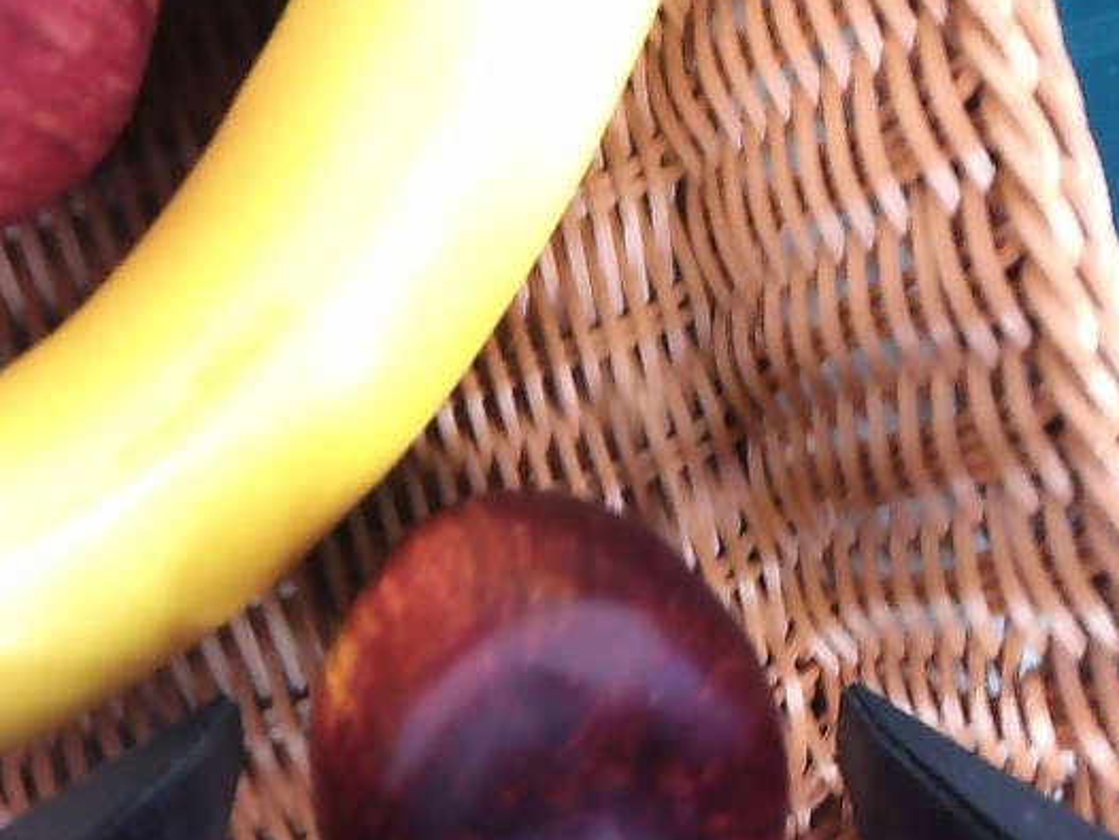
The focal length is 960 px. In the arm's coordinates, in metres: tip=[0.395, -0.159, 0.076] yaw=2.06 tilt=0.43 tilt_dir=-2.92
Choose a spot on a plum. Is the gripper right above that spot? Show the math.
Plum: at (554, 747)
Going straight down, the gripper lands at: (551, 718)
Offset right in the picture ≈ -0.002 m
Offset up in the picture ≈ 0.001 m
Picture right, in the arm's axes = (cos(yaw), sin(yaw)) = (cos(2.06), sin(2.06)) = (-0.470, 0.883)
Picture up, in the arm's axes = (-sin(yaw), cos(yaw)) = (-0.883, -0.470)
Move = offset right × picture right + offset up × picture up = -0.002 × (-0.470, 0.883) + 0.001 × (-0.883, -0.470) = (0.000, -0.002) m
New position = tip + move = (0.395, -0.159) + (0.000, -0.002) = (0.395, -0.161) m
Length of the move = √(0.000² + (-0.002)²) = 0.002 m
Lined up (within 0.02 m)? 0.002 < 0.02, so yes
